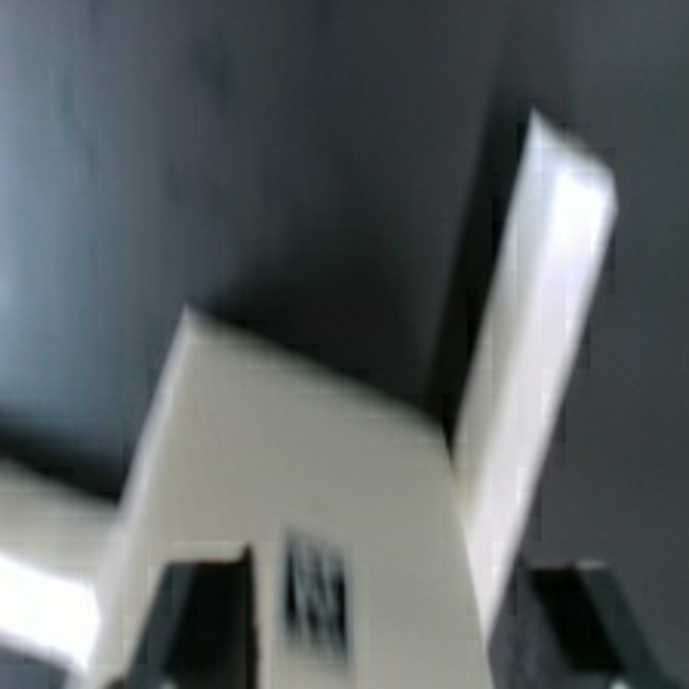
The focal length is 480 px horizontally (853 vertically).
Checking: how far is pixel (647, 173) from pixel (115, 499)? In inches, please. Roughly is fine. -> 10 inches.
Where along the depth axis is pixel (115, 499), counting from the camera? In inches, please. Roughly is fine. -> 9 inches.
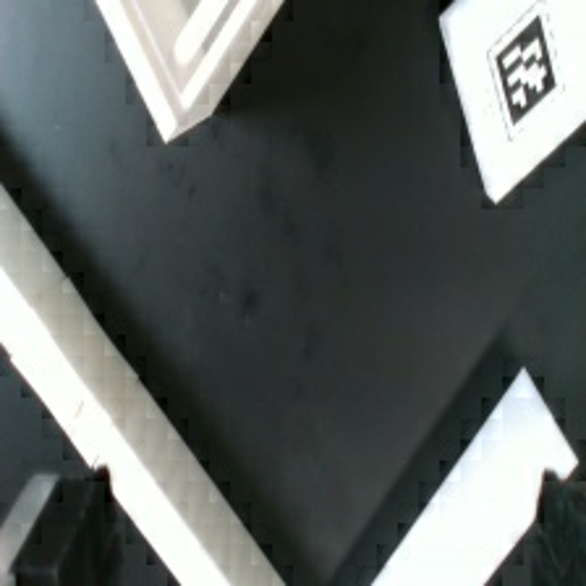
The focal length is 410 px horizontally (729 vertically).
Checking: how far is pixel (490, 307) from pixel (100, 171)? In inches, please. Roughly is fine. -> 8 inches.
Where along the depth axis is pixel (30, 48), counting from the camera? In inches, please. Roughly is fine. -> 8 inches.
